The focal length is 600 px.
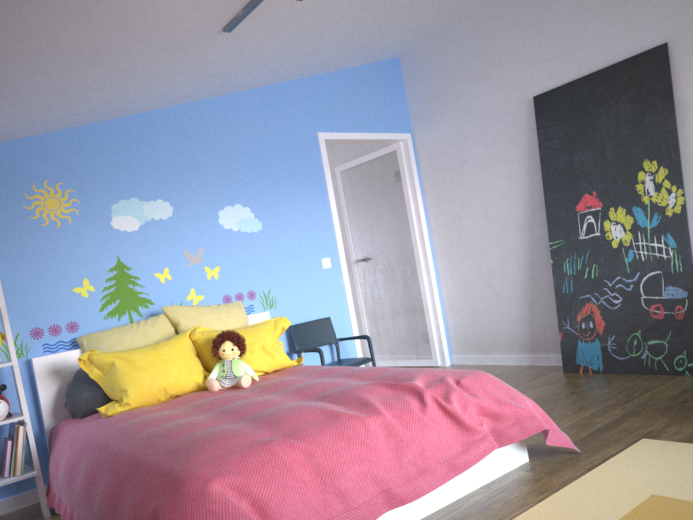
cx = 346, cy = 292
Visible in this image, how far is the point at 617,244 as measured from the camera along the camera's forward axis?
12.9ft

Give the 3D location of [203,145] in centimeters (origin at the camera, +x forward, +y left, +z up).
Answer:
(418, 100, 103)

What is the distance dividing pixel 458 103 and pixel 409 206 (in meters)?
0.98

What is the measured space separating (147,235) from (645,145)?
3.22 metres

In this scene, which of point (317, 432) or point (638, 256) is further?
point (638, 256)

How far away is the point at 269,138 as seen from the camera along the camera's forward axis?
451 centimetres

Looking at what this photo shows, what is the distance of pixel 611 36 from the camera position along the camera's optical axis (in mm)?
3912

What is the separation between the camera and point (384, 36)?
4.36 m

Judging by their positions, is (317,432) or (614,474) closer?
(317,432)

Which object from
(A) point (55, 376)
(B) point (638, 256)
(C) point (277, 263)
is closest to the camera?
(A) point (55, 376)

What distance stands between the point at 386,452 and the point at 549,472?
31.2 inches

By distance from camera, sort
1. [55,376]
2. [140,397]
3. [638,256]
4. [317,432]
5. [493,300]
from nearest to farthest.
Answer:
[317,432] < [140,397] < [55,376] < [638,256] < [493,300]

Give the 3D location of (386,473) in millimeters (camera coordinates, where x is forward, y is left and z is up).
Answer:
(2105, -141, -634)

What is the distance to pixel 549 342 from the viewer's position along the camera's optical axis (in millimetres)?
4641

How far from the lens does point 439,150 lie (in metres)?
5.21

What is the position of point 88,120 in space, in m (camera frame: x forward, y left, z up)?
(3.64, 1.57, 1.05)

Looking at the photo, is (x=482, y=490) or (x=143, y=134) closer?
(x=482, y=490)

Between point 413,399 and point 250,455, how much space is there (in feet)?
2.41

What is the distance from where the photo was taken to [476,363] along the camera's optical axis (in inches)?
207

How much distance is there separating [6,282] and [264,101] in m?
2.21

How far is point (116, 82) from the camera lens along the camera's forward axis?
124 inches

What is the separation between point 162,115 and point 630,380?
137 inches

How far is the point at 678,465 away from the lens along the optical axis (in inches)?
91.4
